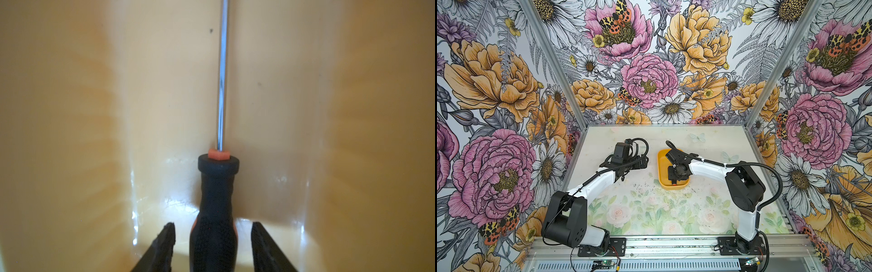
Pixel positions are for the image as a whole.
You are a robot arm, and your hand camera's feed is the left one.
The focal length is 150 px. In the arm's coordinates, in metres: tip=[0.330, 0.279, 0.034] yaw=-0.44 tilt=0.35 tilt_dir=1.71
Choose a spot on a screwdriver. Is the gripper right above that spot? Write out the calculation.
Screwdriver: pixel (217, 187)
Going straight down, the gripper lands at: (212, 228)
Error right in the picture ≈ 0.003 m
Error up in the picture ≈ 0.025 m
Picture right, in the arm's axes = (cos(yaw), sin(yaw)) = (cos(-0.44), sin(-0.44)) = (0.905, -0.426)
Picture up, in the arm's axes = (-sin(yaw), cos(yaw)) = (0.426, 0.905)
Move = error right × picture right + error up × picture up = 0.003 × (0.905, -0.426) + 0.025 × (0.426, 0.905) = (0.013, 0.021) m
Goal = tip + move = (0.330, 0.279) + (0.013, 0.021) = (0.343, 0.300) m
Distance to move = √(0.013² + 0.021²) = 0.025 m
Lined up (within 0.02 m)? 0.025 ≥ 0.02, so no
